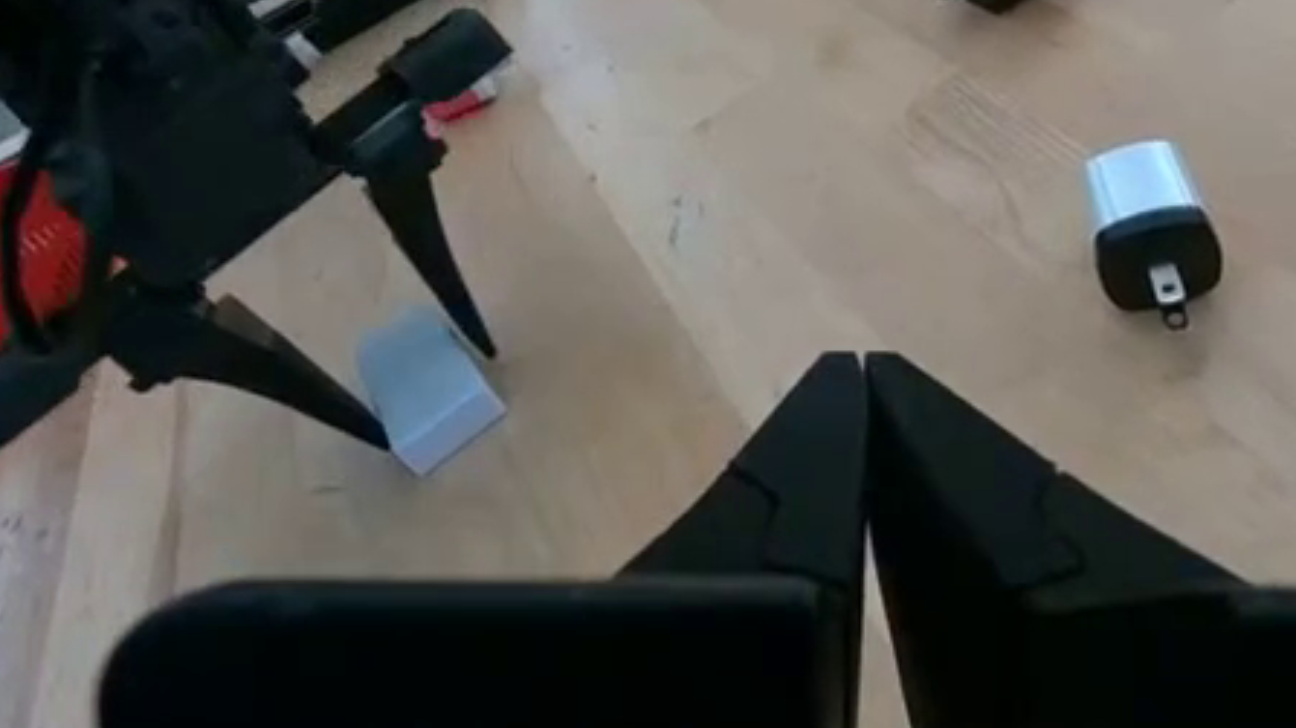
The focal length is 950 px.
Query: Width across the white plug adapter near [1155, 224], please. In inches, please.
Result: Around 1.1 inches across.
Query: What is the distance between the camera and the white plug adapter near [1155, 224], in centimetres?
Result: Roughly 23.2 centimetres from the viewpoint.
